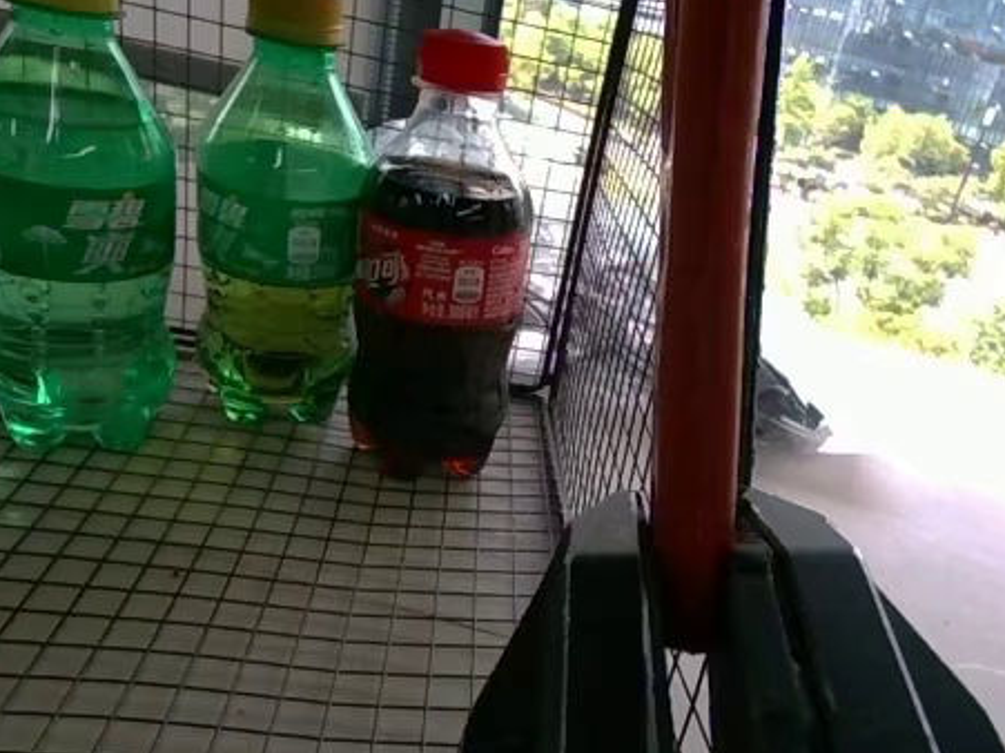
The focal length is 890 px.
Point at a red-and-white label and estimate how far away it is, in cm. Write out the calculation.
Pixel: (455, 281)
Opposite edges: (356, 264), (525, 283)
Span in pixels = √((525 − 356)² + (283 − 264)²) = 170 px
Real span ≈ 6.0 cm
Depth = focal length × real span / span in pixels = 890 × 6.0 / 170 = 31.4 cm
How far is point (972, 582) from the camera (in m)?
0.404
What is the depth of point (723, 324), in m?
0.080
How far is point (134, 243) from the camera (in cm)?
28.8
